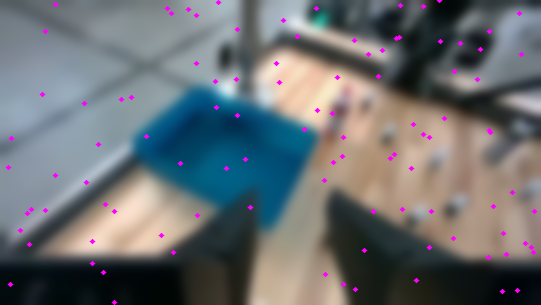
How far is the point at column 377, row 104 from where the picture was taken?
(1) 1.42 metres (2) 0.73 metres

2

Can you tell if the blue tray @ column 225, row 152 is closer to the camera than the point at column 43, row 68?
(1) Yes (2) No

1

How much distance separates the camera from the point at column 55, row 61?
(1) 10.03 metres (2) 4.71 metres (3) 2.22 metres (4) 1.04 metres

3

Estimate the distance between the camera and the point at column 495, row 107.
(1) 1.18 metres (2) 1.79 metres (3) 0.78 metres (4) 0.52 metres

3

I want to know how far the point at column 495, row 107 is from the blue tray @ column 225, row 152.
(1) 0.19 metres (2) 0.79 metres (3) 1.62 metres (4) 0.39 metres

2

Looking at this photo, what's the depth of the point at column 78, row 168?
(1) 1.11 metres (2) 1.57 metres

2

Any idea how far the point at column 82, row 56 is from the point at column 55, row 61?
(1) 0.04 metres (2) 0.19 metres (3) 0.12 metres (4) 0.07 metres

2

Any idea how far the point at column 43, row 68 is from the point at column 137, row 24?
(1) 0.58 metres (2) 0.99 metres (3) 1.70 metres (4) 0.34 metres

2

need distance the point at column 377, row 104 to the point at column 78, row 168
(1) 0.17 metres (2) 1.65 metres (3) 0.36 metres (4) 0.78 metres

2

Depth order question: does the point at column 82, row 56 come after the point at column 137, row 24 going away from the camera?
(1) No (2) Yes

1

